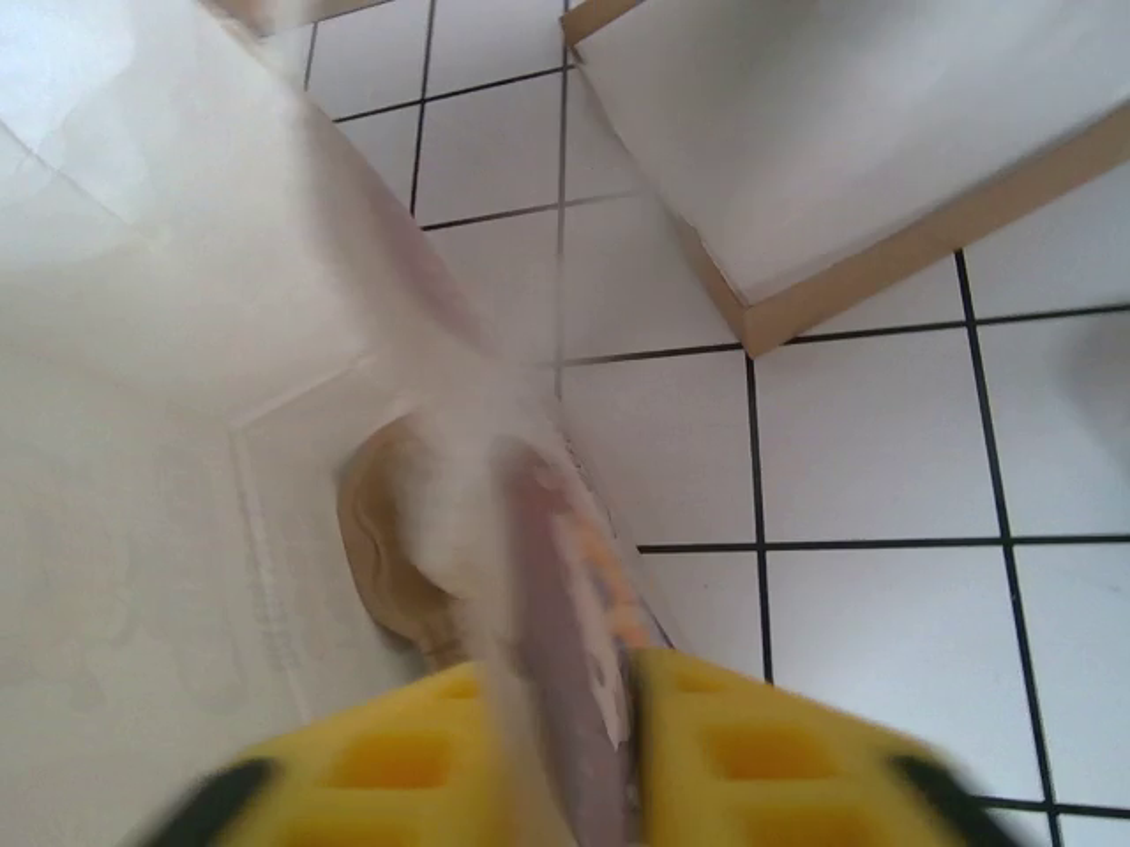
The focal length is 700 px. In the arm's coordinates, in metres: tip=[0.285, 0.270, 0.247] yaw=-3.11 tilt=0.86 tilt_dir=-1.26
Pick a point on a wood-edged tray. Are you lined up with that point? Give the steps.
Wood-edged tray: pixel (830, 159)
Going straight down, the gripper lands at: (744, 683)
Gap right in the image ≈ 0.067 m
Gap up in the image ≈ 0.223 m
Image right, in the arm's axes = (cos(yaw), sin(yaw)) = (cos(-3.11), sin(-3.11)) = (-1.000, -0.032)
Image up, in the arm's axes = (-sin(yaw), cos(yaw)) = (0.032, -1.000)
Move = gap right · image right + gap up · image up = 0.067 · (-1.000, -0.032) + 0.223 · (0.032, -1.000) = (-0.060, -0.225) m
Goal = tip + move = (0.285, 0.270) + (-0.060, -0.225) = (0.225, 0.045) m
Distance to move = √((-0.060)² + (-0.225)²) = 0.233 m
Lined up (within 0.02 m)? 0.233 ≥ 0.02, so no
